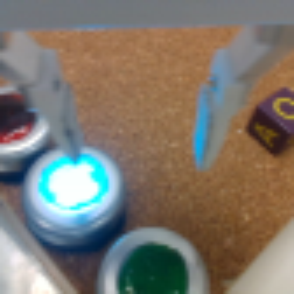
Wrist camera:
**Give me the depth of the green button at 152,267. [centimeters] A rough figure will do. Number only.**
22

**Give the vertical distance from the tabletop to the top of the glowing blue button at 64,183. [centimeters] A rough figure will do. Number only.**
4

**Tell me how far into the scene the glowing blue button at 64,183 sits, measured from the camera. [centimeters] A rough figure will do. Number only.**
24

